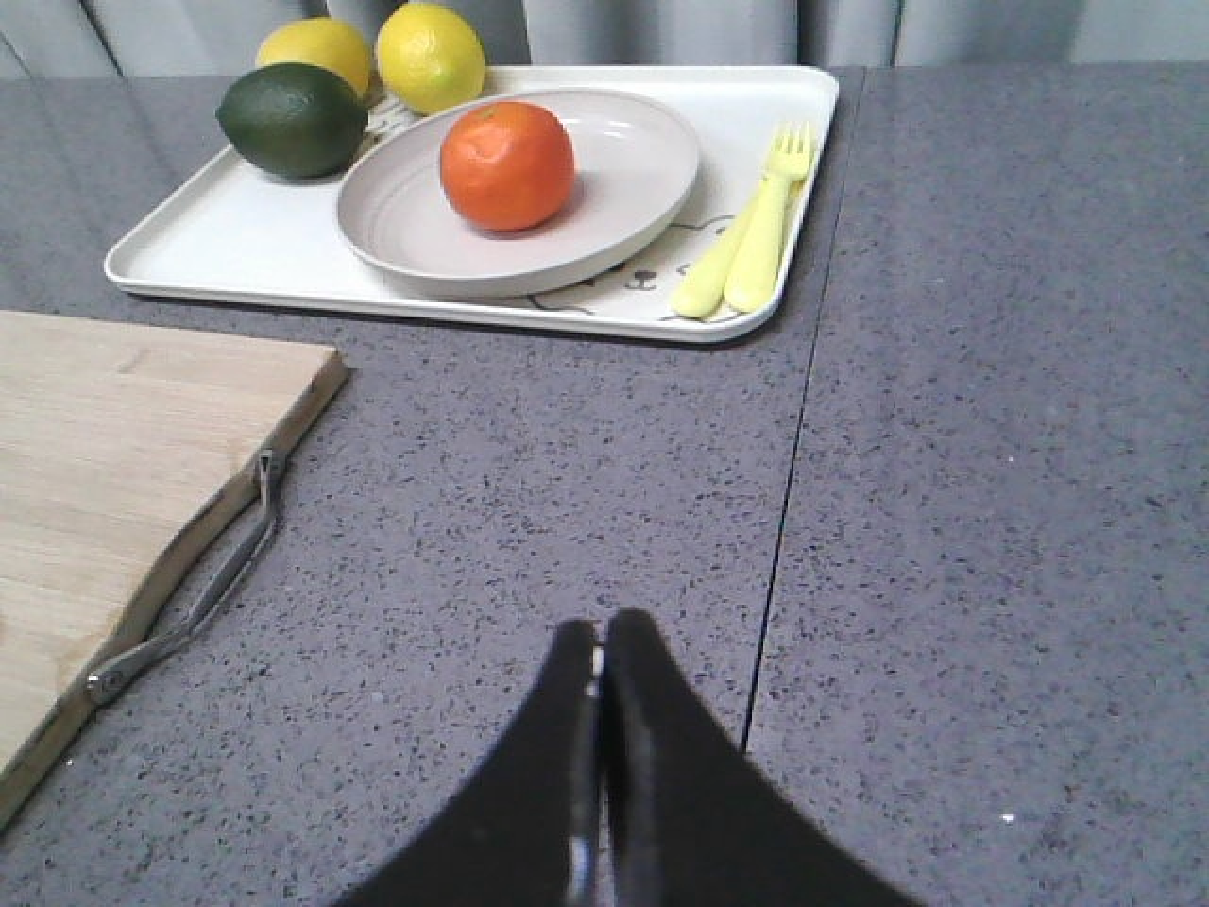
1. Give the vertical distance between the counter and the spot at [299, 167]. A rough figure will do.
approximately 0.02 meters
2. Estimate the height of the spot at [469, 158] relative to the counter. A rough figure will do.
approximately 0.05 meters
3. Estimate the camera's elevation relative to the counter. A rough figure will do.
approximately 0.27 meters
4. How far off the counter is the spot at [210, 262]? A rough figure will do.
approximately 0.00 meters
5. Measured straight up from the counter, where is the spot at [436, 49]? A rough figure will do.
approximately 0.06 meters
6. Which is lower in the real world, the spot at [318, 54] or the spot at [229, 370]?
the spot at [229, 370]
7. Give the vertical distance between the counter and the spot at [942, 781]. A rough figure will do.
approximately 0.00 meters
